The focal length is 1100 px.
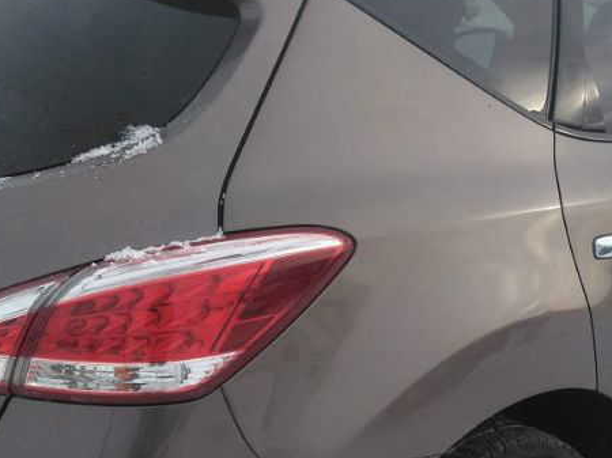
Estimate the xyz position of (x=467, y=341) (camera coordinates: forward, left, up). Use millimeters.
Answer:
(1837, -273, -191)

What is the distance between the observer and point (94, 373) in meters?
1.58

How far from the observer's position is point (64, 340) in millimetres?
1587

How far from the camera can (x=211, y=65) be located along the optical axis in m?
1.80

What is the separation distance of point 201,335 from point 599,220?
90 cm

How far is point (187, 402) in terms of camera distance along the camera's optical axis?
5.17 ft

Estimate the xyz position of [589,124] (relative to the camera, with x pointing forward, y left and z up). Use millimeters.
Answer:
(2216, -575, 212)

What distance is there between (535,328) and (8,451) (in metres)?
0.93

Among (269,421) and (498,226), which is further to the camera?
(498,226)

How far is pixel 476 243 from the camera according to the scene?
6.18 feet

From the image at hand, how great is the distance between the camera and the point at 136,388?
1.57 meters

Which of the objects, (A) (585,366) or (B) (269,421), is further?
(A) (585,366)

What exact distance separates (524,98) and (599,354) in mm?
518

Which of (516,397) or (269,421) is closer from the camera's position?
(269,421)

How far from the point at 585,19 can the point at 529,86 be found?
280mm

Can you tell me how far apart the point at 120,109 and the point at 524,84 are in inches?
31.7

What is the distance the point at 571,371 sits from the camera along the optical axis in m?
2.05

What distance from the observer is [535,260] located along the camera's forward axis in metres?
1.97

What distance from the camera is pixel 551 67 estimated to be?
2.20 meters

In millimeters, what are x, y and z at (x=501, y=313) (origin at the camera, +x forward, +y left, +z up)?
(1894, -341, -147)

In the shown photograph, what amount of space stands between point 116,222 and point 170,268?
11 centimetres
